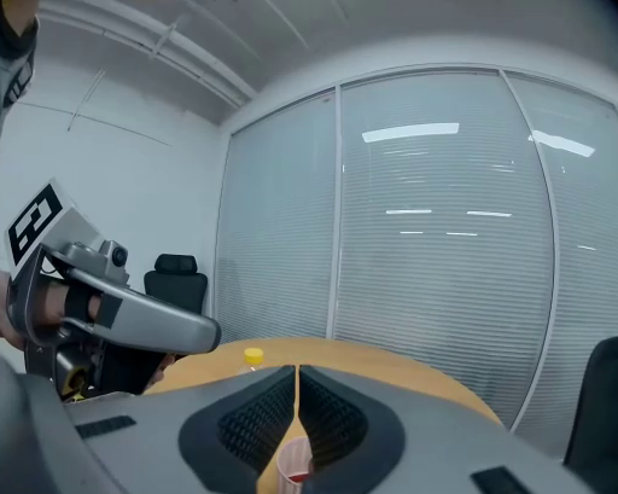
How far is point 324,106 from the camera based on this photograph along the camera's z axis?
1.150 meters

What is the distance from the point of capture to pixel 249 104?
1.576 metres

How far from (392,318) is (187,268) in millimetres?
1530

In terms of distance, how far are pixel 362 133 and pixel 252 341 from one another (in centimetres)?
128.5

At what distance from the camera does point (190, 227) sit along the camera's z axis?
149.0 cm

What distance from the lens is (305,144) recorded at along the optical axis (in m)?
1.175

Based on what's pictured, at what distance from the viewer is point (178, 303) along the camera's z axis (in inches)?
47.57

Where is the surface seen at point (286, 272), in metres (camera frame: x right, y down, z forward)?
(-0.138, 0.157, 1.118)

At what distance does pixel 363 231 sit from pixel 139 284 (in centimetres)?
167.5

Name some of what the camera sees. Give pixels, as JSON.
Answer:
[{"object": "pen holder", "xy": [291, 474]}]

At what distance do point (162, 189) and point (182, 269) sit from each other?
0.739 metres

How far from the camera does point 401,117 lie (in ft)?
2.954

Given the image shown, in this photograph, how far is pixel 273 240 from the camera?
1199mm

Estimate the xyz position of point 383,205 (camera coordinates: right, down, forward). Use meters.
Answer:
(0.376, -0.212, 0.903)

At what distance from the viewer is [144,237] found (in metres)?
1.158

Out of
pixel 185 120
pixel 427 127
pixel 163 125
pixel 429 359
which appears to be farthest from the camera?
pixel 185 120

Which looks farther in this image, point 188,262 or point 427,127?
point 188,262

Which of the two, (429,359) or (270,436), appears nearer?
(270,436)
